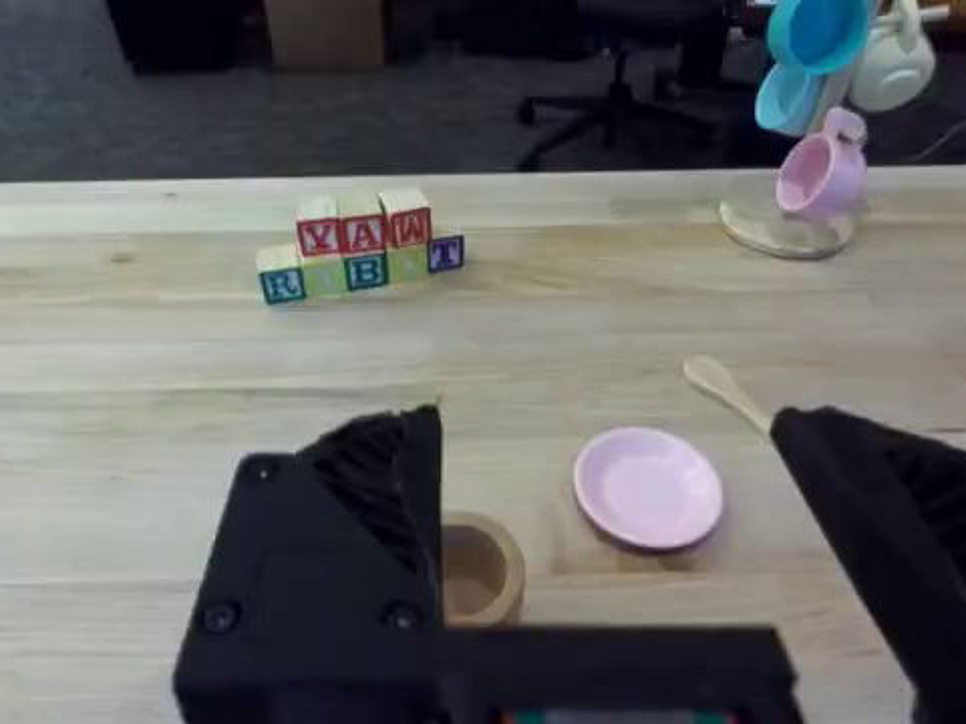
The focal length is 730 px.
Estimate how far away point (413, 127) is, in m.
2.631
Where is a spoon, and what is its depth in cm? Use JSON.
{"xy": [711, 379], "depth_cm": 46.4}
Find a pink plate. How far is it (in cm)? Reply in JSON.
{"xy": [647, 485], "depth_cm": 40.3}
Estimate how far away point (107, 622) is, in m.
0.359
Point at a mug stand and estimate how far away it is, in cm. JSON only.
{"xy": [791, 238], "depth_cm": 56.4}
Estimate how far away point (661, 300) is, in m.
0.527
